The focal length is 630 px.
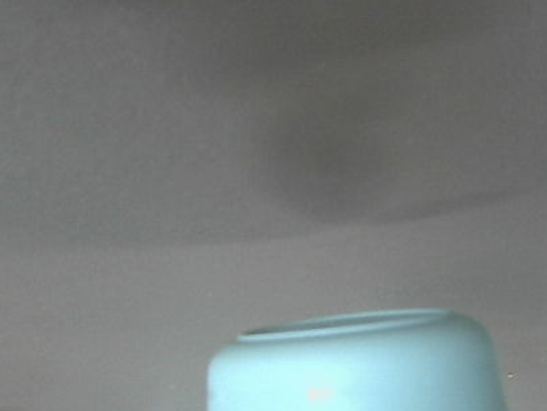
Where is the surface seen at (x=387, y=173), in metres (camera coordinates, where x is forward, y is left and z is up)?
(0.127, -0.023, 0.007)

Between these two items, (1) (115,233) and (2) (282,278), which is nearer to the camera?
(1) (115,233)

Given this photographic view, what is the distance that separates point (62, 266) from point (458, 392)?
0.353ft

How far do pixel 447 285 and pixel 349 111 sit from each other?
0.11 m

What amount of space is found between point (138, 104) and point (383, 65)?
4.0 cm

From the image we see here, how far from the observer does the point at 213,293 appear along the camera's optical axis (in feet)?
0.63

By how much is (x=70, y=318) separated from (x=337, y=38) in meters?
0.15

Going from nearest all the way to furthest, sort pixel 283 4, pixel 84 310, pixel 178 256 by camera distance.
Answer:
1. pixel 283 4
2. pixel 178 256
3. pixel 84 310

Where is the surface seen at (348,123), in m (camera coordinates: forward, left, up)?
(0.110, -0.013, 0.015)

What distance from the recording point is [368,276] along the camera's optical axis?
18.5 centimetres

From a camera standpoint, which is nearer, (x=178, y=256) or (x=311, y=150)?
(x=311, y=150)

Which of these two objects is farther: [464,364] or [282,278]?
[282,278]

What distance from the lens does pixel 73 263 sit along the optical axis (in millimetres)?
166

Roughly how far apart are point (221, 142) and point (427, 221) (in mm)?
61

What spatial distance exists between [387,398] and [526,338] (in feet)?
0.62

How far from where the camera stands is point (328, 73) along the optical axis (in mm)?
96

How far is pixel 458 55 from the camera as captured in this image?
0.09 m

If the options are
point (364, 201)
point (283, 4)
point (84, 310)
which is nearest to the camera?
point (283, 4)

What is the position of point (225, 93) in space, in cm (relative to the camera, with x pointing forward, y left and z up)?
(10.1, 0.8, 1.8)

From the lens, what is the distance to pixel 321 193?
0.14 m

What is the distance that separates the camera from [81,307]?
200 millimetres

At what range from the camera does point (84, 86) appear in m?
0.10

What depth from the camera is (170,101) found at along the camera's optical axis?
103mm
